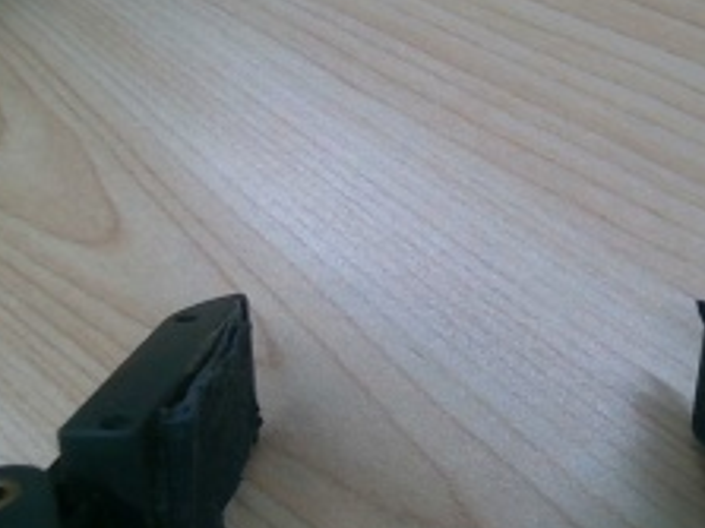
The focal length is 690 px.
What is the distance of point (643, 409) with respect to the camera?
106 millimetres

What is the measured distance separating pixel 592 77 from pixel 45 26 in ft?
0.39

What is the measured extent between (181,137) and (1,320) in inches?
1.86

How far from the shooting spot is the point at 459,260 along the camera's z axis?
122mm

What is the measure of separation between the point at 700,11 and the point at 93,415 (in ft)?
0.50

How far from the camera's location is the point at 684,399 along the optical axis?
0.11m

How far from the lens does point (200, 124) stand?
0.14m

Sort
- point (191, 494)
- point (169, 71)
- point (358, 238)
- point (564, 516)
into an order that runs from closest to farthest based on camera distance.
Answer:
point (191, 494) → point (564, 516) → point (358, 238) → point (169, 71)

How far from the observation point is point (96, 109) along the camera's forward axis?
0.15m

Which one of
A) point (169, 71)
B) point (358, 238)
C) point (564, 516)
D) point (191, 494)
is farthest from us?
point (169, 71)

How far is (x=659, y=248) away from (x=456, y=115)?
0.05 m

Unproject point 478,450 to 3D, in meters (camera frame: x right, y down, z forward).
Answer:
(0.020, 0.029, 0.104)

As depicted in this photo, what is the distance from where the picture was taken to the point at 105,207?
133mm

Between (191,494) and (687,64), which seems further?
(687,64)

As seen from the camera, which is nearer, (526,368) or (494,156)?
(526,368)

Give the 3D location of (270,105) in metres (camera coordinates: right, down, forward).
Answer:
(-0.016, -0.032, 0.144)

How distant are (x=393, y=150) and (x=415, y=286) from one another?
0.03 meters

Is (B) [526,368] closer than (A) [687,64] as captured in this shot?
Yes

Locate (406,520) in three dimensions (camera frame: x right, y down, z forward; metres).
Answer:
(0.008, 0.038, 0.100)

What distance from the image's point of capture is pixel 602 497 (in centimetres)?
9.9

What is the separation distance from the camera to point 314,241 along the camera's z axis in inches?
4.97

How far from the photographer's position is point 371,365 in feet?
0.37

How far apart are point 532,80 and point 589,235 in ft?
0.13
